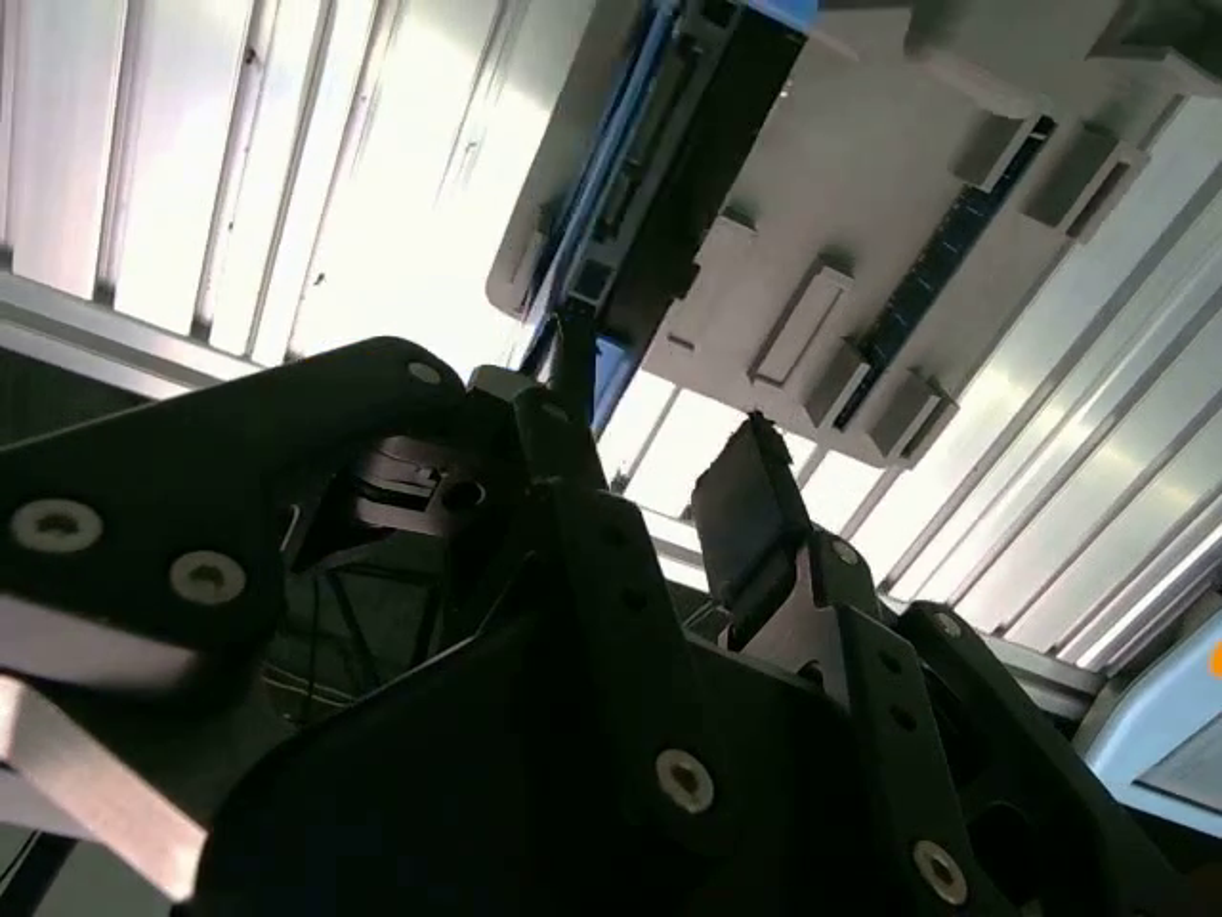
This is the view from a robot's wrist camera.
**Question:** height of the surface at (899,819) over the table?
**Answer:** The surface at (899,819) is 10.5 inches above the table.

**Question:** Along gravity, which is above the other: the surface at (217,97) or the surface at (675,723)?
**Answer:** Of the surface at (217,97) and the surface at (675,723), the surface at (675,723) is higher.

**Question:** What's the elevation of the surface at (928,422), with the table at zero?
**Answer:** Measured up from the table, the surface at (928,422) is at 1.1 inches.

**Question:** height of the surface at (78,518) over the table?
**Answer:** The surface at (78,518) is 10.2 inches above the table.

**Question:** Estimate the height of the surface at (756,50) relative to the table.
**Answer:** Measured up from the table, the surface at (756,50) is at 6.1 inches.

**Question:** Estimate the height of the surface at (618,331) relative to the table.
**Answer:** The surface at (618,331) is 6.1 inches above the table.

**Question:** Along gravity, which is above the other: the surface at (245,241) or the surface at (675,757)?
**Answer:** Of the surface at (245,241) and the surface at (675,757), the surface at (675,757) is higher.

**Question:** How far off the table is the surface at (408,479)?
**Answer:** Measured up from the table, the surface at (408,479) is at 8.7 inches.

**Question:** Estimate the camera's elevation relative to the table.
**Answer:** The lens's height over the table is 12.2 inches.

